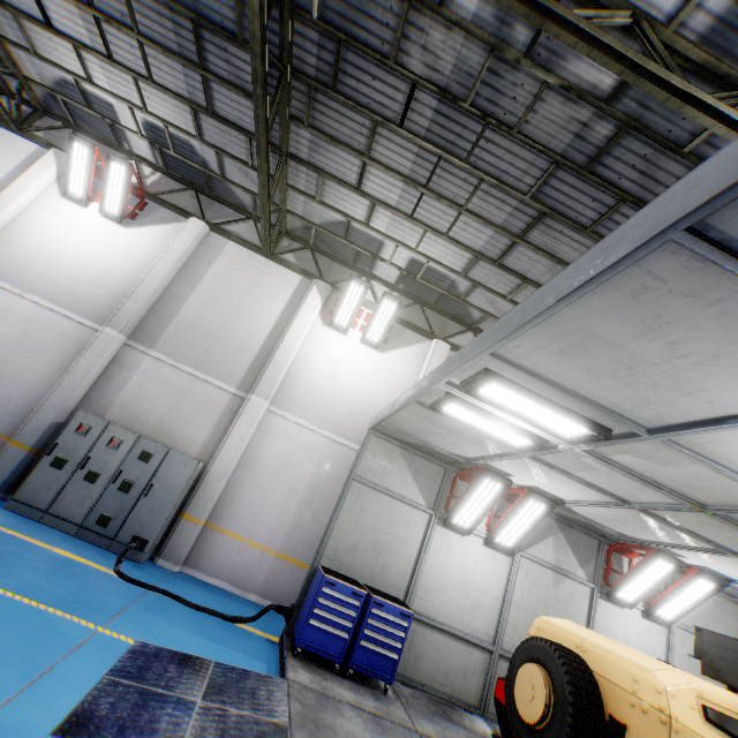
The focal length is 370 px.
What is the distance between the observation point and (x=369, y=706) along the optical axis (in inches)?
206

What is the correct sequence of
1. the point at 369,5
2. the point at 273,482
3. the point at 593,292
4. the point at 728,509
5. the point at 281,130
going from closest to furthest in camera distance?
1. the point at 593,292
2. the point at 728,509
3. the point at 369,5
4. the point at 281,130
5. the point at 273,482

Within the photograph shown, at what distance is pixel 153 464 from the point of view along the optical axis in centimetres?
802

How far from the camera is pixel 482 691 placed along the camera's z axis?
700 cm

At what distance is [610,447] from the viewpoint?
4.46m

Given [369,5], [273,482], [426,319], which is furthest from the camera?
[426,319]

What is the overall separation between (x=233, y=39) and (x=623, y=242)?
818 cm

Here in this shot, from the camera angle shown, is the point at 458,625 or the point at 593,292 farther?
the point at 458,625

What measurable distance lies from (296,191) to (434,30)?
16.3ft

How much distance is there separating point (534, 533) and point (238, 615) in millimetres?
6363

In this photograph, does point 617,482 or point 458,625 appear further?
point 458,625

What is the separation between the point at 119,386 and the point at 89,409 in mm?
785

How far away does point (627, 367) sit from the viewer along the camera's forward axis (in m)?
3.04

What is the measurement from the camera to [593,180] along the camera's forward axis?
6.57 metres

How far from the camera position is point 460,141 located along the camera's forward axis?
695 centimetres

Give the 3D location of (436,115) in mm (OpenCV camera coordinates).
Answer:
(1228, -4609, 6719)

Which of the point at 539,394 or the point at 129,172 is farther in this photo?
the point at 129,172

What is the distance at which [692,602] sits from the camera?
780 cm

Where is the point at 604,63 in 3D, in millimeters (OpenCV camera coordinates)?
(2771, -3584, 4336)

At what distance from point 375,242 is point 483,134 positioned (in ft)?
13.6

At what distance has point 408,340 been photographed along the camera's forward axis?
11148 mm

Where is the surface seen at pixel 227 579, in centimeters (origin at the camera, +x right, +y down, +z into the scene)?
(-316, 471, 825)

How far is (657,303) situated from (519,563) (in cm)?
730
